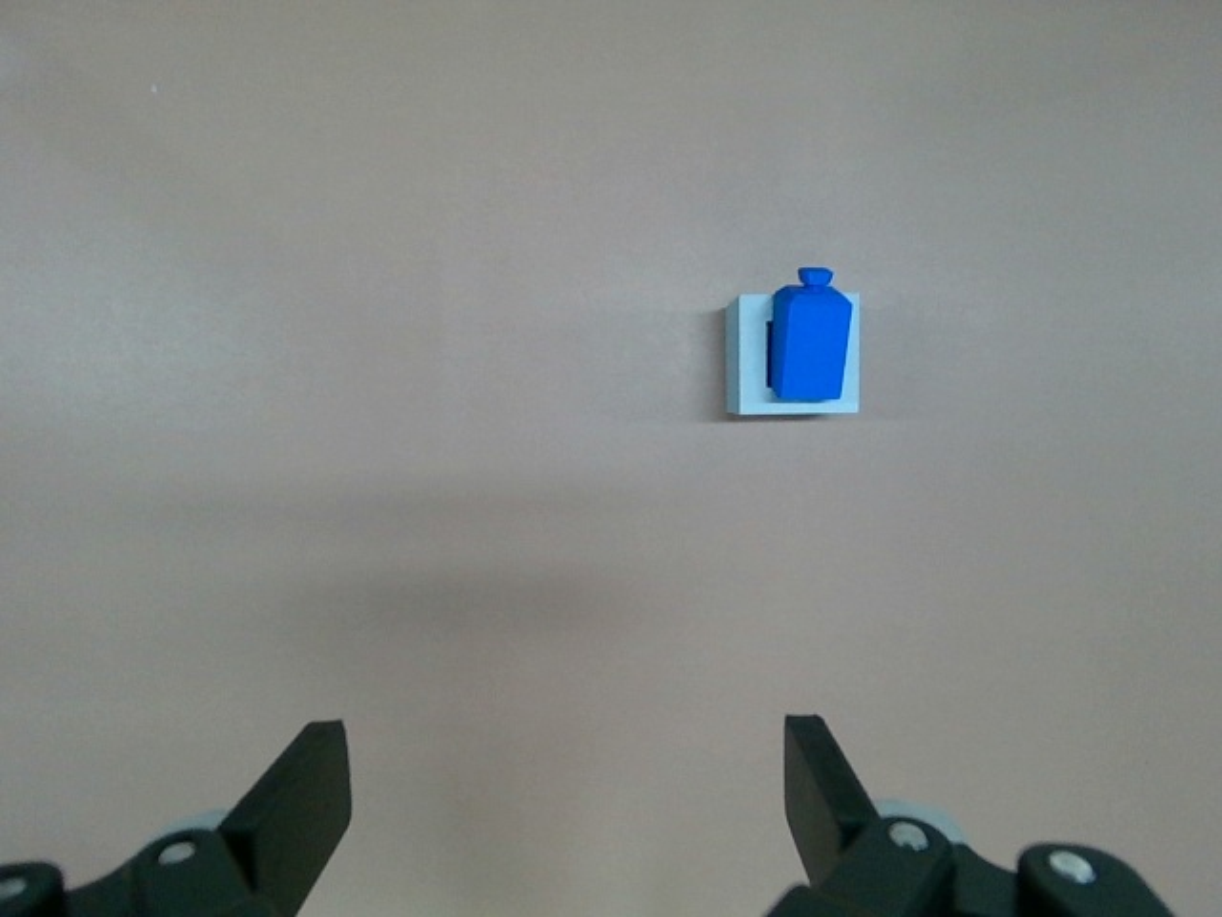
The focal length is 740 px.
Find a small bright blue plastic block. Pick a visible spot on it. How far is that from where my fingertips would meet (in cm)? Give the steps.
Where the fingertips would meet: pixel (573, 712), depth ≈ 15.5 cm
Small bright blue plastic block: pixel (812, 314), depth ≈ 50.8 cm
Ahead = object depth - fingertip depth = 50.8 - 15.5 = 35.3 cm
Right of the fingertips ≈ 14.3 cm
Down from the fingertips ≈ -15.4 cm
Straight-line distance = sqrt(ahead^2 + right^2 + down^2) = sqrt(35.3^2 + 14.3^2 + (-15.4)^2) = 41.1 cm
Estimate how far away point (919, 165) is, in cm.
62.2
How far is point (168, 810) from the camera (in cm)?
67.0
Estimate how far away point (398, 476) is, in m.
0.646
